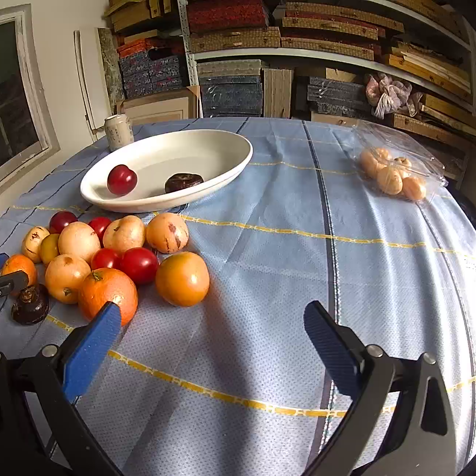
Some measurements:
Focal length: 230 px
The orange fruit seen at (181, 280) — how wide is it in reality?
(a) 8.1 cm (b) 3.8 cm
(b) 3.8 cm
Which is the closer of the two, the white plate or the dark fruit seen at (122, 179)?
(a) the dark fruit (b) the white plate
(a) the dark fruit
